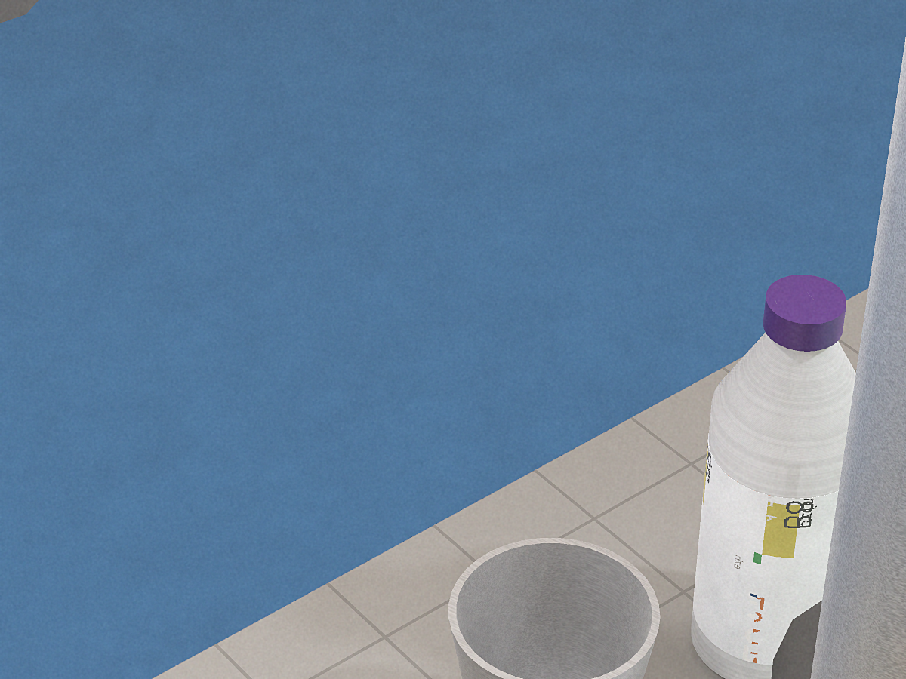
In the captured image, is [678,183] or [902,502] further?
[678,183]

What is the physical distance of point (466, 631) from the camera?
3.228ft

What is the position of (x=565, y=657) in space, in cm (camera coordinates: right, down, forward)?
(4.5, 12.8, 102.2)

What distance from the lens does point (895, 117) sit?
0.623 m

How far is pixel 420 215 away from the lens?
2.334 m

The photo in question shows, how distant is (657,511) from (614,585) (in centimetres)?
13.2

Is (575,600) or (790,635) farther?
(575,600)

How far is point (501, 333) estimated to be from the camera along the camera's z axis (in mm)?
2201

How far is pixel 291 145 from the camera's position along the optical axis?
7.938ft

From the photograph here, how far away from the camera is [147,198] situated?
2.352 m

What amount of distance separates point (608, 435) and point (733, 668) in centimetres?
16.0

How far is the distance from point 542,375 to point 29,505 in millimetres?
446

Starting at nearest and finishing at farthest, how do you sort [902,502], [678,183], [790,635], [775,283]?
[902,502]
[790,635]
[775,283]
[678,183]

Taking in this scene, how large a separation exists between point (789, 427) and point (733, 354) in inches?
48.53

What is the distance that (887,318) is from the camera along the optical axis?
0.644 metres

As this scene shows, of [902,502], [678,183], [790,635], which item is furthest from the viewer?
[678,183]

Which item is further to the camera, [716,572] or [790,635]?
[716,572]

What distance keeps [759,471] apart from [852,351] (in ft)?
0.844

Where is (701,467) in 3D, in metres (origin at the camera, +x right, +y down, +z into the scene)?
(0.112, 0.058, 1.143)

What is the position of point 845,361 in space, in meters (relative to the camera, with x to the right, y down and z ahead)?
(0.149, 0.008, 0.962)

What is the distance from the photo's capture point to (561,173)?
238.6 centimetres

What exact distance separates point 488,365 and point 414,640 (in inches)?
43.88

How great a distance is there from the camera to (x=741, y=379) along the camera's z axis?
966 mm
